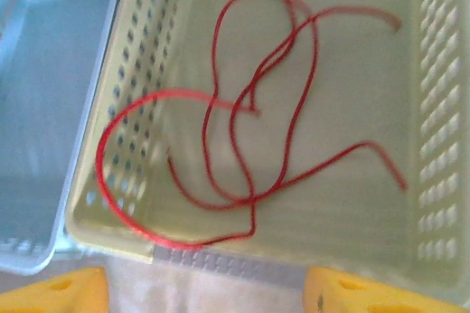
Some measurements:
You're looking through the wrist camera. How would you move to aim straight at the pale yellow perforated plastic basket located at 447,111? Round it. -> Right by 0.12 meters and up by 0.01 meters.
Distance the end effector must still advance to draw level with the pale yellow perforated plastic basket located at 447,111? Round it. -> Approximately 0.10 meters.
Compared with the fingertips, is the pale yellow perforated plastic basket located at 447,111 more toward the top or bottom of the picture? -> Top.
